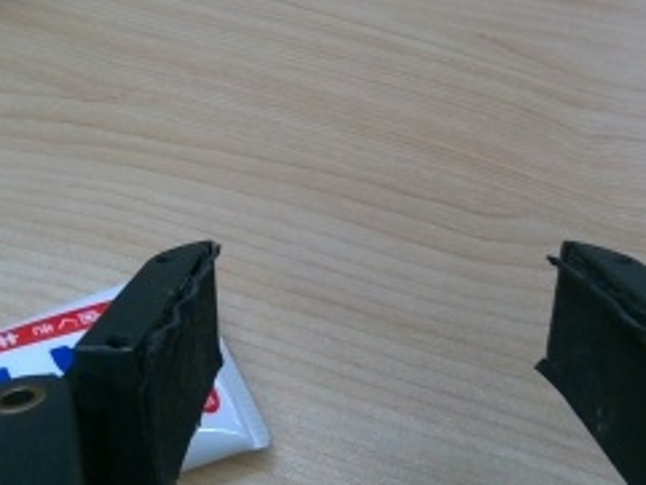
Question: Could you estimate how far the spot at pixel <20, 215> is from the camera (inches)?
Answer: 7.6

Question: am i right that the spot at pixel <12, 105> is further from camera than the spot at pixel <534, 309>
Answer yes or no.
Answer: Yes.

Question: From this vantage point, how far off is the spot at pixel <365, 352> (inches)?
Answer: 6.4

Question: Estimate how far the spot at pixel <180, 430> lies from the spot at pixel <20, 215> in the physical scene. I need it in inches.
Answer: 5.5

Question: At what distance from the camera does the spot at pixel <159, 111> appear (inches)?
Answer: 8.8

Question: Pick the farther one: the spot at pixel <180, 430> or the spot at pixel <532, 25>.
Answer: spot at pixel <532, 25>

Question: I'm wondering how far the spot at pixel <365, 352> is from the spot at pixel <534, 309>. I need it in inches.
Answer: 2.0

